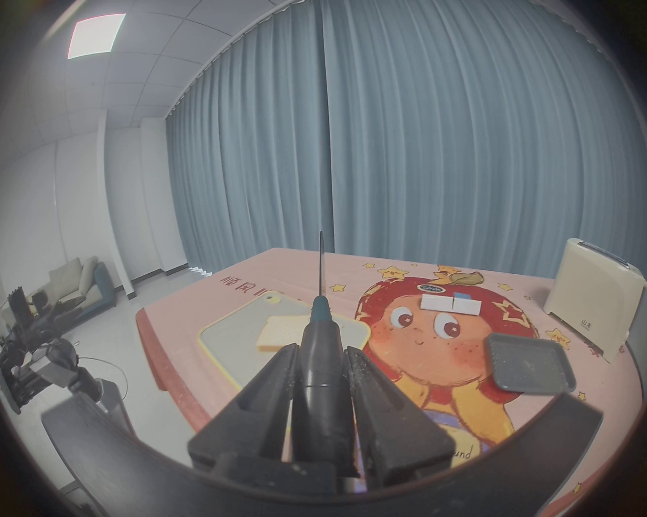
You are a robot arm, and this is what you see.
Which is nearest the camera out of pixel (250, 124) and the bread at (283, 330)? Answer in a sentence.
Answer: The bread at (283, 330) is nearer.
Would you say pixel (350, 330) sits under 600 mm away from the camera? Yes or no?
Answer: Yes.
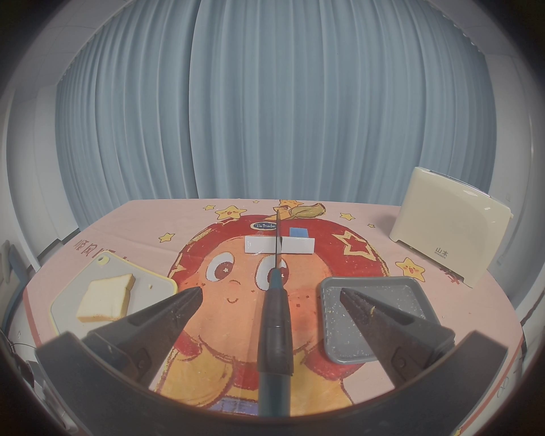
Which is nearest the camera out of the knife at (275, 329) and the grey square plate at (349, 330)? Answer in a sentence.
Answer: The knife is nearer.
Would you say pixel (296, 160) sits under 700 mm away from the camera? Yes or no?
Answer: No.
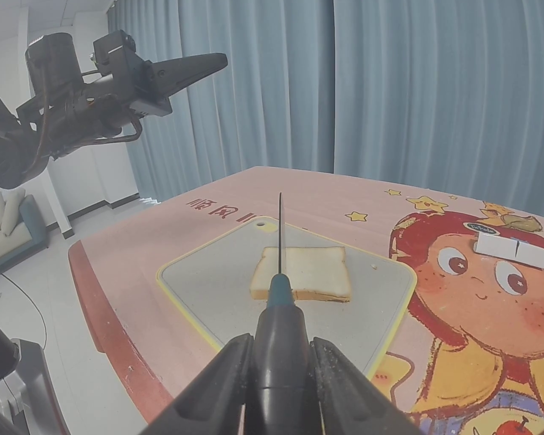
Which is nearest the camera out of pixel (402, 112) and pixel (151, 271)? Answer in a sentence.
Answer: Pixel (151, 271) is nearer.
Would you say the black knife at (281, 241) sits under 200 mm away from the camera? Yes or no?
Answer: No.
